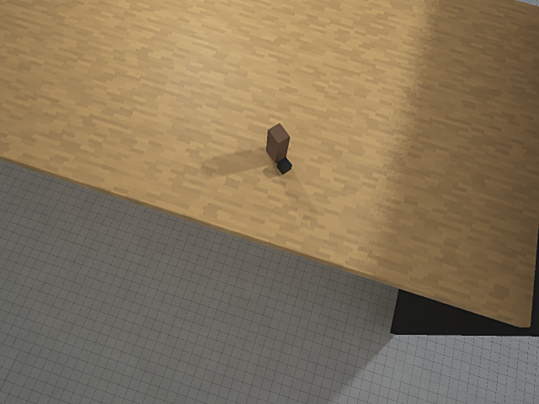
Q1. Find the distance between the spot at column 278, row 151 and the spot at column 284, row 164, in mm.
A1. 34 millimeters

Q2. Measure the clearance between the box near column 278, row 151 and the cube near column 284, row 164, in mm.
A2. 6 millimeters

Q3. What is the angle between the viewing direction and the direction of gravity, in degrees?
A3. 19°

